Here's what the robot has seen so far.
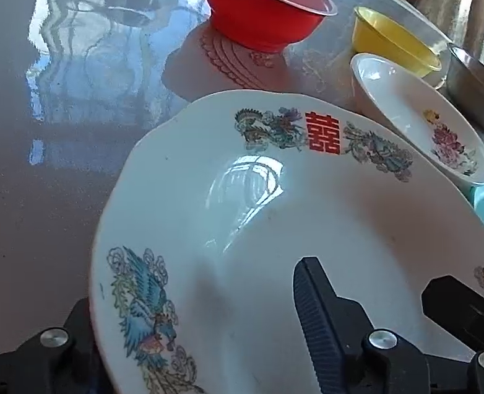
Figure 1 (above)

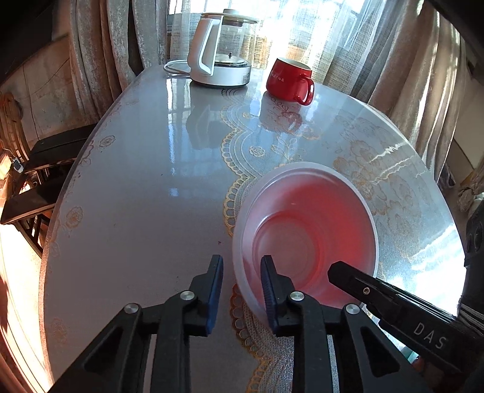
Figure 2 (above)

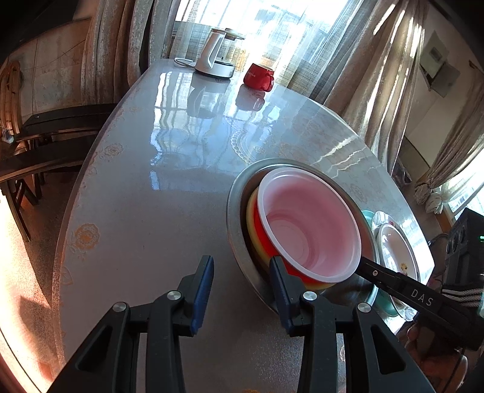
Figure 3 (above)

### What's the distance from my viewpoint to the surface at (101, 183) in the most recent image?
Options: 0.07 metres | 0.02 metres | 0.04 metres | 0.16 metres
0.16 metres

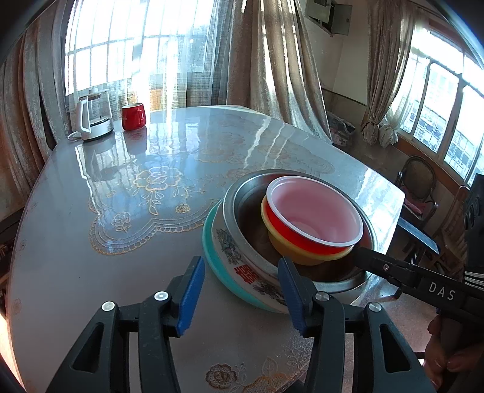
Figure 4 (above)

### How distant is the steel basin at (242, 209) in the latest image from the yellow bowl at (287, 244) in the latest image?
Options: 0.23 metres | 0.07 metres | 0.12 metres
0.07 metres

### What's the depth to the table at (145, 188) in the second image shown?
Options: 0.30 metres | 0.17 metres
0.17 metres

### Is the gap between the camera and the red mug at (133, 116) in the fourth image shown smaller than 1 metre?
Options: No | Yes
Yes

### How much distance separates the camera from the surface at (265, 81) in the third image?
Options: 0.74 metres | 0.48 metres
0.48 metres

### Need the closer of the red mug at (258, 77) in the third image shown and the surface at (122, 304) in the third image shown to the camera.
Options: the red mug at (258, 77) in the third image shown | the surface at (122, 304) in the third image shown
the surface at (122, 304) in the third image shown

